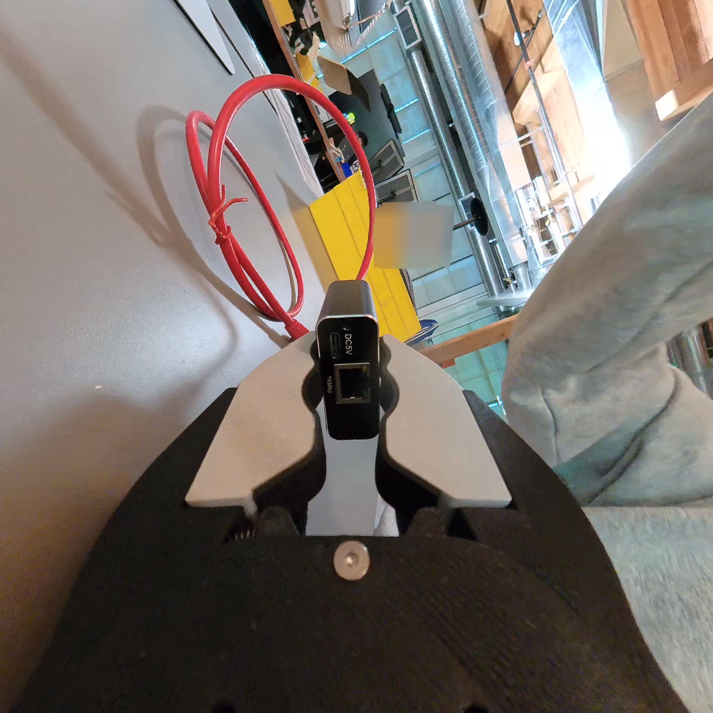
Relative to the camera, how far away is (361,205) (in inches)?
19.23

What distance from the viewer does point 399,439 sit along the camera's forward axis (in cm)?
7.7

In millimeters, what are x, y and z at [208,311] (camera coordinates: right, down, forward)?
(-72, -22, 147)

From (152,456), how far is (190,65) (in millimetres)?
312

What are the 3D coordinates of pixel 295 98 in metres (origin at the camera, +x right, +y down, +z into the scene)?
(-0.467, -1.979, 2.299)

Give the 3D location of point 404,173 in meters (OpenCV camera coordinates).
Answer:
(0.369, -1.393, 2.278)

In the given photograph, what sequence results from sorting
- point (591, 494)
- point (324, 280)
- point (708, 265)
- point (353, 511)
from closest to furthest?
point (708, 265) < point (353, 511) < point (591, 494) < point (324, 280)

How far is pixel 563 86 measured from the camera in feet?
11.515

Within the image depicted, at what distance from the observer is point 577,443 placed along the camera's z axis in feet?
0.736

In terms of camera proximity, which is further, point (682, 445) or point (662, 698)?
point (682, 445)

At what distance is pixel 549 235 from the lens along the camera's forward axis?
14.465ft

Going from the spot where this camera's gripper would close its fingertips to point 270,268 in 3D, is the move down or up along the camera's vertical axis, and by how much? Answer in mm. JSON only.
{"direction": "up", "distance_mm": 62}

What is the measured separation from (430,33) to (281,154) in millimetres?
6542

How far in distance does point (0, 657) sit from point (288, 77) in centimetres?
25.3

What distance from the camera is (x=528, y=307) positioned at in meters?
0.220

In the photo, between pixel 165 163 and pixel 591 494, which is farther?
pixel 591 494

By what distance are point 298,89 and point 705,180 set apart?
221 mm

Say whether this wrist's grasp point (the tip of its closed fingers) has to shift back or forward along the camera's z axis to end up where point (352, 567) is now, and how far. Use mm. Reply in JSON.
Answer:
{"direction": "back", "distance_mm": 91}

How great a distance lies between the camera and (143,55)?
0.178 metres

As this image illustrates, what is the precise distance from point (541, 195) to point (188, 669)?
521.0 cm

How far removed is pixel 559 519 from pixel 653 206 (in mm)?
174

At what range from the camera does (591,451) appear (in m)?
0.249

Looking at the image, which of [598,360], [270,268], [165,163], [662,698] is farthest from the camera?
[270,268]

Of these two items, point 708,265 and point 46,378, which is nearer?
point 46,378

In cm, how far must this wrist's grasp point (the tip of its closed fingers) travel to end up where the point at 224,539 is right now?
10.1

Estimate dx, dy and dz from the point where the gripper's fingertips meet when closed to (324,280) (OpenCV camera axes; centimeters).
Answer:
(-4.3, -9.6, 27.2)

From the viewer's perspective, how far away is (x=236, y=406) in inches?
3.41
